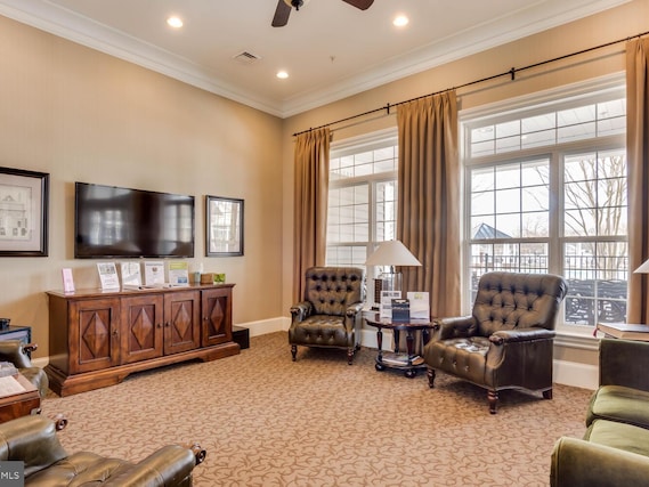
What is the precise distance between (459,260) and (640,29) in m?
2.56

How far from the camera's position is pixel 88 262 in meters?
4.05

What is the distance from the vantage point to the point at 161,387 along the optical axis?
3.62 metres

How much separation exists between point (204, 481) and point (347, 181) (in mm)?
4371

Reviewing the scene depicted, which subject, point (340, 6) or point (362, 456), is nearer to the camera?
point (362, 456)

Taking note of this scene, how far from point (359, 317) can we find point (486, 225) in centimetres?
179

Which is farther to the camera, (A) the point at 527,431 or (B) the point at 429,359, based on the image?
(B) the point at 429,359

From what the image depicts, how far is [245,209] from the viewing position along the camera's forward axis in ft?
18.8

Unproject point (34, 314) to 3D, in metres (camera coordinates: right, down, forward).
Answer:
(-2.83, 0.69, 3.69)

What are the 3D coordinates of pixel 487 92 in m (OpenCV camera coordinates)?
(1.77, -1.64, 4.29)

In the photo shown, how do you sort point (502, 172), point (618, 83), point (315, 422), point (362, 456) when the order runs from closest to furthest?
point (362, 456) < point (315, 422) < point (618, 83) < point (502, 172)

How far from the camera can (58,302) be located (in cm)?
354

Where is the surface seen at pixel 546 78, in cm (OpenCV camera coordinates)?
(219, -163, 392)

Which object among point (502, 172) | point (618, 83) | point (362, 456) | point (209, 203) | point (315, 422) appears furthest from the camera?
point (209, 203)

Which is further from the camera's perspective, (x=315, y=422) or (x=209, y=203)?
(x=209, y=203)

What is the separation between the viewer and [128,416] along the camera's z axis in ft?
9.66

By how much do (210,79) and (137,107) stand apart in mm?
1141

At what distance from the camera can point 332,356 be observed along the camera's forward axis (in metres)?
4.73

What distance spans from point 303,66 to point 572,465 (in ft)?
16.2

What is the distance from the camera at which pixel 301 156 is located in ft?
19.4

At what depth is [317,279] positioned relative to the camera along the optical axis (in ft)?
16.8

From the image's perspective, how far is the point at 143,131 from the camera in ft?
14.9

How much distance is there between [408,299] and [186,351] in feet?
8.26
